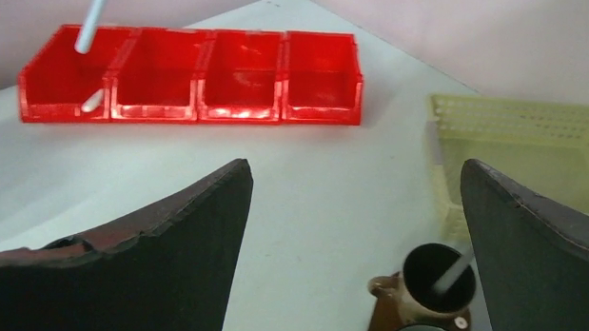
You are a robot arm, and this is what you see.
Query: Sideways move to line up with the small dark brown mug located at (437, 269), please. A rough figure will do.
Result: Right 8 cm
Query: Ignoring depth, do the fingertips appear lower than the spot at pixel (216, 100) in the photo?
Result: Yes
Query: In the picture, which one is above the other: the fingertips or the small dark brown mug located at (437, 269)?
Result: The fingertips
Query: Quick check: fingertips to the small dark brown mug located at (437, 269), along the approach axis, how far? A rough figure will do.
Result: 6 cm
